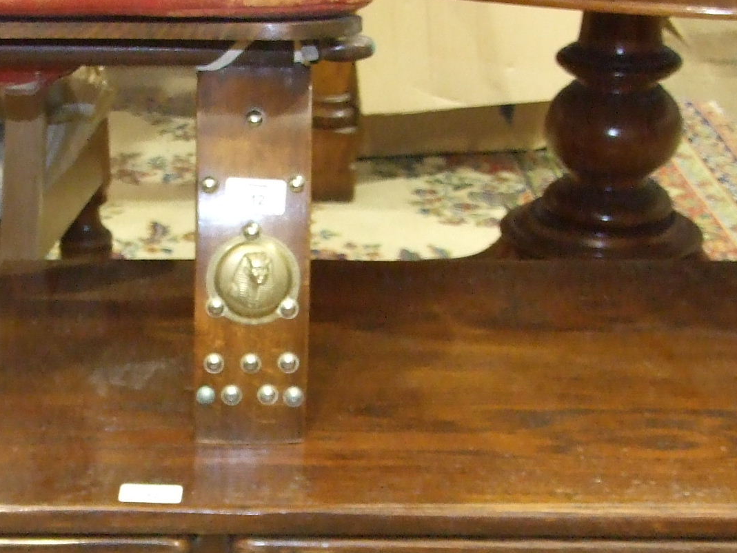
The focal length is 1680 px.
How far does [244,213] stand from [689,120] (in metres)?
2.27

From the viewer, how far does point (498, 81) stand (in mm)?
2907

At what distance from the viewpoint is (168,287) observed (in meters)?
1.36

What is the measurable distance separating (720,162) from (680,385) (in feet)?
6.01

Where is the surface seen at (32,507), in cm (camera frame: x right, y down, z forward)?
(-21, 14, 103)

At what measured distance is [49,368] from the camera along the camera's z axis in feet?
3.99

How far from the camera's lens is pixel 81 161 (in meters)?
1.87

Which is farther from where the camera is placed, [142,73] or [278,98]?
[142,73]

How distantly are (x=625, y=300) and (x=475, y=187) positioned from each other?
4.92 feet

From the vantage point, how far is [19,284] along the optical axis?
4.41 feet

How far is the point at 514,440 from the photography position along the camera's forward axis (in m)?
1.14

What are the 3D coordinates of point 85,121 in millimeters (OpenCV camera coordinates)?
(-304, -167, 1801)

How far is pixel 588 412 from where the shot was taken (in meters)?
1.19

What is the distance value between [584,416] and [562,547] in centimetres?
13

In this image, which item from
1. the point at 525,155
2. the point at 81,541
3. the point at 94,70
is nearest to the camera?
the point at 81,541

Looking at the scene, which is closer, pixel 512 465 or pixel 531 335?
pixel 512 465

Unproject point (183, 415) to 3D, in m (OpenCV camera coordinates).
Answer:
(-0.13, 0.10, 1.16)

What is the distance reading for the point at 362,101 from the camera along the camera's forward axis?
2.88 metres

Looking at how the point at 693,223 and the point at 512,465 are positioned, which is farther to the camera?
the point at 693,223

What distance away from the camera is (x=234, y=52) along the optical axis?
3.49ft

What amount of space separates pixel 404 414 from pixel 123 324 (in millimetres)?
253

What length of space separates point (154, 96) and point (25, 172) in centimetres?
163

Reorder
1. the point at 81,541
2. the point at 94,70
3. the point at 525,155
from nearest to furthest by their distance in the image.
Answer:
the point at 81,541, the point at 94,70, the point at 525,155
